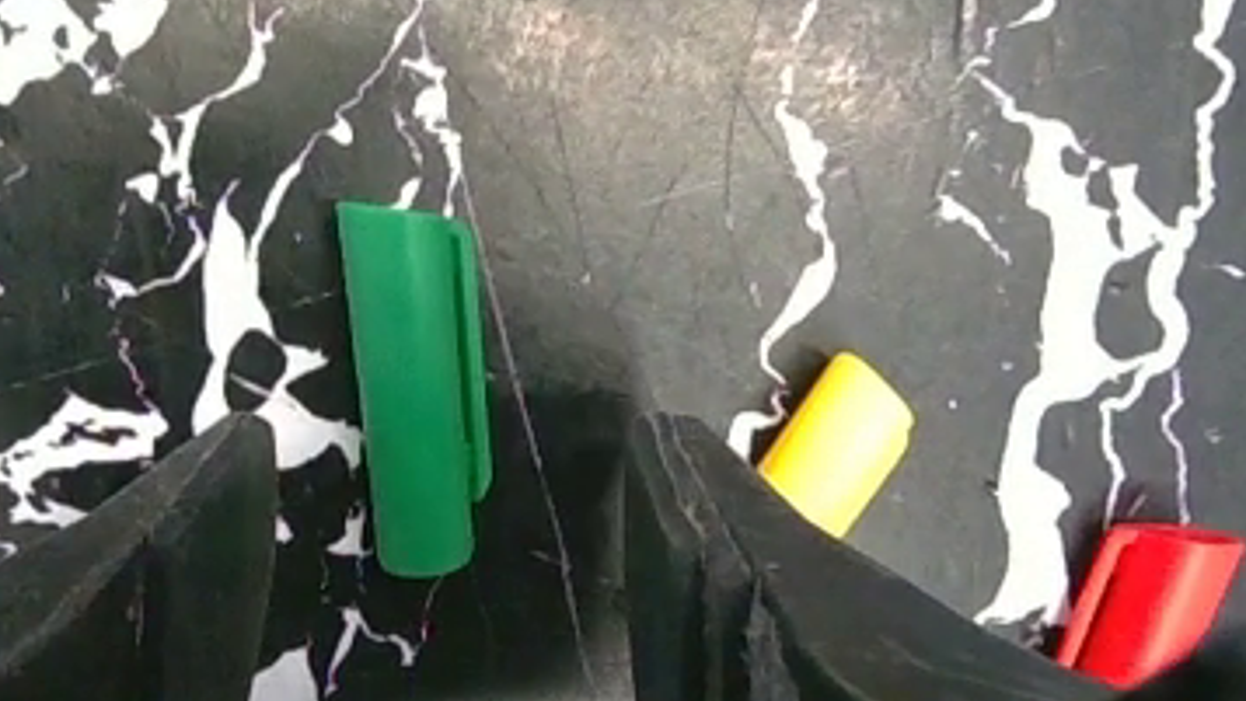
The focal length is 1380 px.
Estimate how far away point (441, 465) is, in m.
0.150
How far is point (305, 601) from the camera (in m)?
0.160
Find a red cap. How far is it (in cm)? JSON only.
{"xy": [1160, 577], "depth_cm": 16.4}
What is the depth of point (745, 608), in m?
0.090
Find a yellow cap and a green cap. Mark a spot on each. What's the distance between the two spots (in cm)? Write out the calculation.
Yellow cap: at (842, 444), depth ≈ 15.6 cm
Green cap: at (406, 263), depth ≈ 14.6 cm
Gap across the image ≈ 5.3 cm
Depth gap = 15.6 - 14.6 = 1.0 cm
Straight-line distance = sqrt(gap across the image^2 + depth gap^2) = sqrt(5.3^2 + 1.0^2) = 5.4 cm
